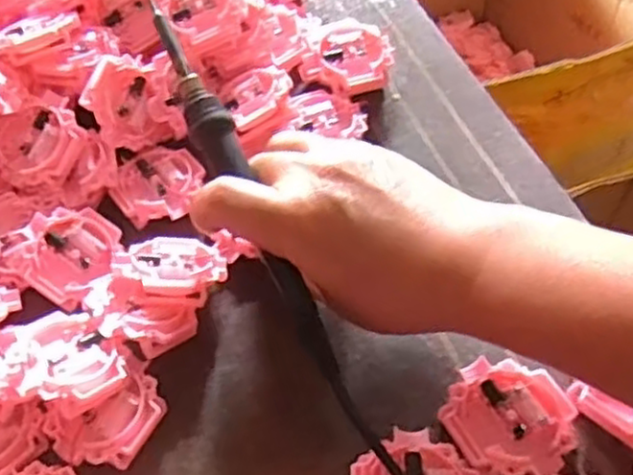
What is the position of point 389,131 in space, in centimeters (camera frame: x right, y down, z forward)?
(4.3, -6.5, 45.3)

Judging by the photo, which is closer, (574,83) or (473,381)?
(473,381)

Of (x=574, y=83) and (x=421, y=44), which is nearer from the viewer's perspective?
(x=421, y=44)

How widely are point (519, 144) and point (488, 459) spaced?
203 millimetres

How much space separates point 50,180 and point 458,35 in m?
0.910

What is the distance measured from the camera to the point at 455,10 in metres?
1.213

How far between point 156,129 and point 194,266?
0.105 meters

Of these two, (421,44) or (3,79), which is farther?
(421,44)

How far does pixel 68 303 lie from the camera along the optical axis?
0.363 metres

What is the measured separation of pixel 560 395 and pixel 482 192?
0.433 ft

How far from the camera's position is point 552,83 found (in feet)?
2.508

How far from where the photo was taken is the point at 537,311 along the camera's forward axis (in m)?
0.284

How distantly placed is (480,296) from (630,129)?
66.1cm

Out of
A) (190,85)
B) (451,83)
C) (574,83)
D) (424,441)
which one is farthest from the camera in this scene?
(574,83)

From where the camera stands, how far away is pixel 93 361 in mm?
316

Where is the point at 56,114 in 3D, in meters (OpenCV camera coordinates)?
(-0.145, -0.068, 0.389)

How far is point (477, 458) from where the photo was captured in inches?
12.33

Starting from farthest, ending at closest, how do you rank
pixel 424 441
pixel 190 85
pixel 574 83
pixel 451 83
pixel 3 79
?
pixel 574 83
pixel 451 83
pixel 3 79
pixel 190 85
pixel 424 441

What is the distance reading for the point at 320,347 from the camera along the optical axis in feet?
1.038

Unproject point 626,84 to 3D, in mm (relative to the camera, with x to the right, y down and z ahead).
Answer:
(322, -160, 803)

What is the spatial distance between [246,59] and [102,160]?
0.363ft

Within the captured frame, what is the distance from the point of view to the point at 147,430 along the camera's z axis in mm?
320

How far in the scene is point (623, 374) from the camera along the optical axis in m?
0.276
